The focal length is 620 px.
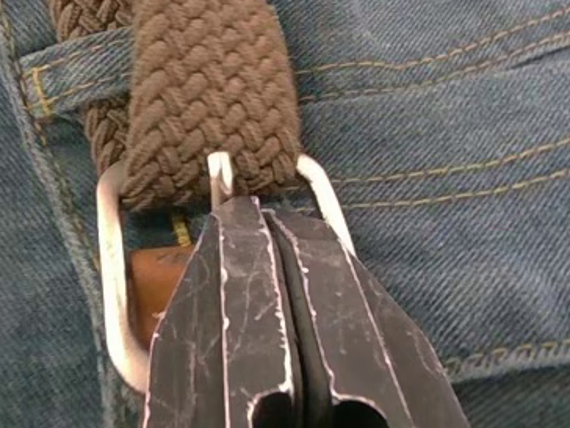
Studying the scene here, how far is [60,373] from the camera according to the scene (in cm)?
9.7

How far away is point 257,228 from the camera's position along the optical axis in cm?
8.0

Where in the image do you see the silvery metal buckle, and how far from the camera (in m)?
(113, 281), 0.090 m

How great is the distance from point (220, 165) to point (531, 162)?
58 millimetres

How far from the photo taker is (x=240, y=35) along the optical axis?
10.6cm

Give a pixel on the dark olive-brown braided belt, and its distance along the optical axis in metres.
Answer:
(174, 13), 0.103 metres

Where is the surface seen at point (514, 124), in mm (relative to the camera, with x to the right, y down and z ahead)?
(43, -17, 120)

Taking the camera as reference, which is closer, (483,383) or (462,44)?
(483,383)

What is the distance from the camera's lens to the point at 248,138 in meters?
0.099

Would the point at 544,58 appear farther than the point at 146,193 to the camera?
Yes

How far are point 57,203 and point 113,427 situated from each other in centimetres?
4.0

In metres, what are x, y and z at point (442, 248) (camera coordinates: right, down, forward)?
(0.026, 0.006, 0.108)

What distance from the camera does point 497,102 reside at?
0.122 meters

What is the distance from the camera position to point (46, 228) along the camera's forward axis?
4.21 inches

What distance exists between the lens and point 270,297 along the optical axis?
69mm

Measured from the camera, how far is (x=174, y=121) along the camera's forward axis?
0.318 feet

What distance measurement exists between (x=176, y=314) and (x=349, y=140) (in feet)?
0.197
